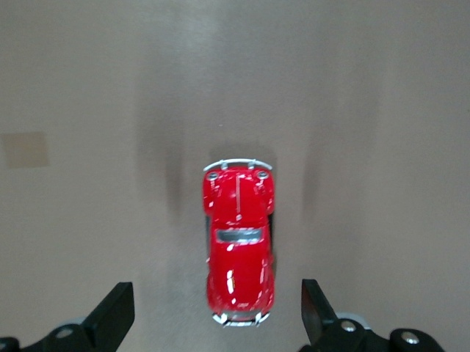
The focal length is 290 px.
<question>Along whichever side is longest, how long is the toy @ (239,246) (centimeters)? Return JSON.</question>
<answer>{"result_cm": 11.4}</answer>
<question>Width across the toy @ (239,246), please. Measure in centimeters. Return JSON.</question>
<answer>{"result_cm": 3.9}</answer>
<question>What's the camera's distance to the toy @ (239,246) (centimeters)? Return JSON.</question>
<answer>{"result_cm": 16.7}</answer>
